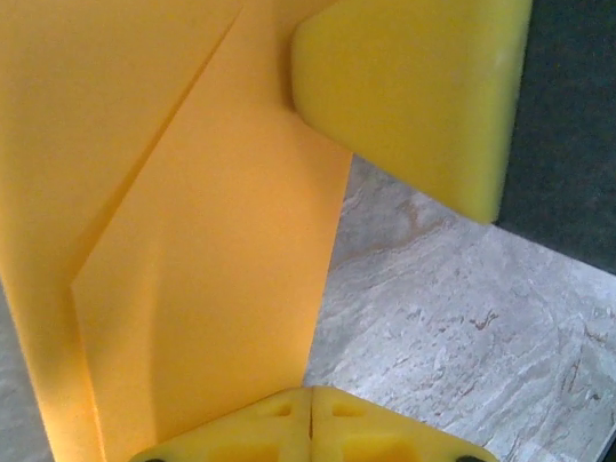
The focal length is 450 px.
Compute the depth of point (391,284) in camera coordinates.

10.5 cm.

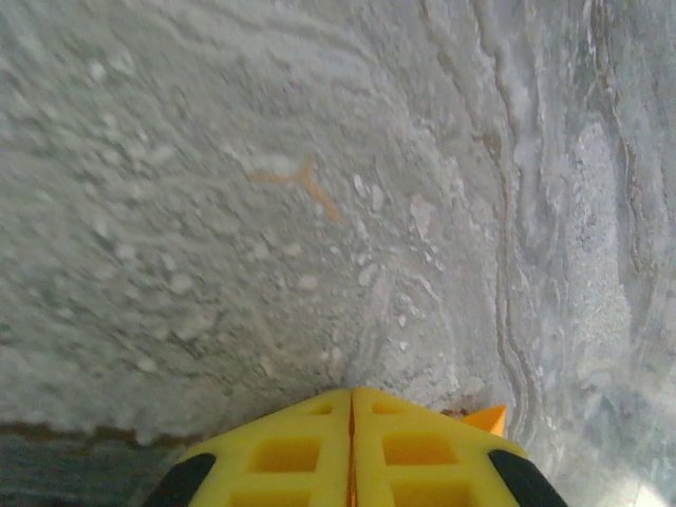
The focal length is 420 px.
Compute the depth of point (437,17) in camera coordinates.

9.2 cm.

